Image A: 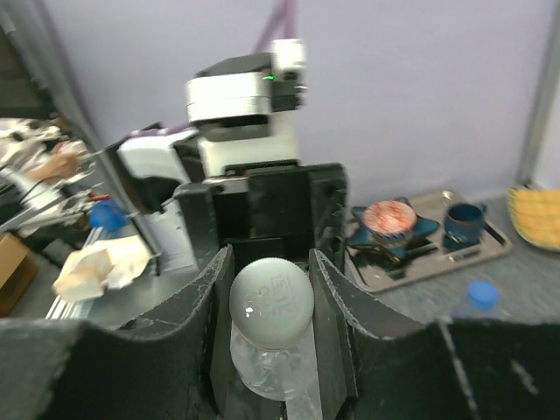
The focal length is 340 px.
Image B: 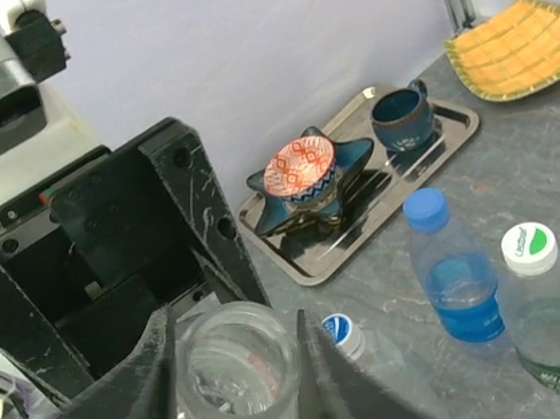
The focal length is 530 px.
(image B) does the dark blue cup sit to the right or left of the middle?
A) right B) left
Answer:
A
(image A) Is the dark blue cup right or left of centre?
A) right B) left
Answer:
A
